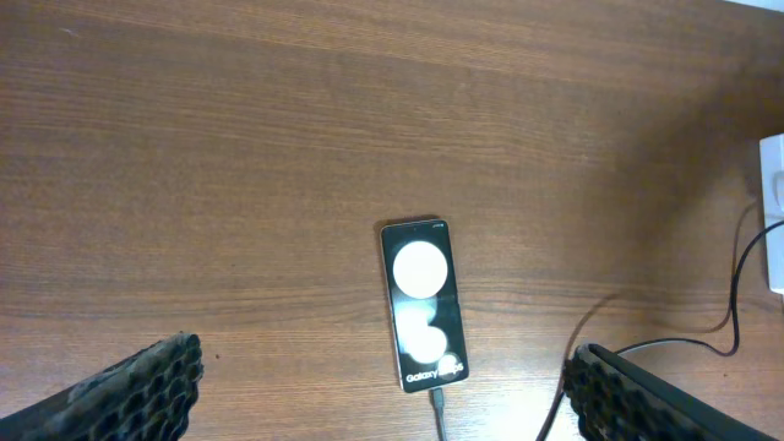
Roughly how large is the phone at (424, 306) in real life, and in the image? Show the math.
Actual size ≈ 16.6 cm
Endpoints: (412, 221), (436, 386)
Apparent size = √((436 − 412)² + (386 − 221)²) = 167 px
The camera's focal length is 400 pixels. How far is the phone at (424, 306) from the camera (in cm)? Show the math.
Depth = focal length × actual size / apparent size = 400 × 16.6 / 167 = 39.8 cm
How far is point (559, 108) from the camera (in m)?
0.47
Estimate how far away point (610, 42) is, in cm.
49.3
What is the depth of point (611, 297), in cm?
45.7
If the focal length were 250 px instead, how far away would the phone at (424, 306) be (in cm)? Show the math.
Depth = focal length × actual size / apparent size = 250 × 16.6 / 167 = 24.9 cm
